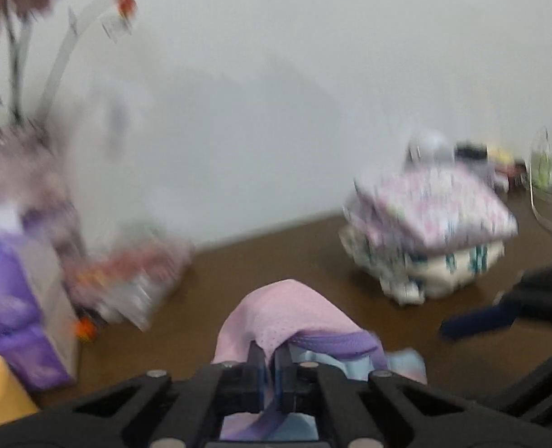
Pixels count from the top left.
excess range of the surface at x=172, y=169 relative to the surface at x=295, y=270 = 7 cm
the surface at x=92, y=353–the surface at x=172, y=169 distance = 29 cm
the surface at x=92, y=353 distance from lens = 29 cm
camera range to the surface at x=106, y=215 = 45 cm
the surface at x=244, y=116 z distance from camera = 50 cm
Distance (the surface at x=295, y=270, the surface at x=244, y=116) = 25 cm
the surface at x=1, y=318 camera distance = 20 cm
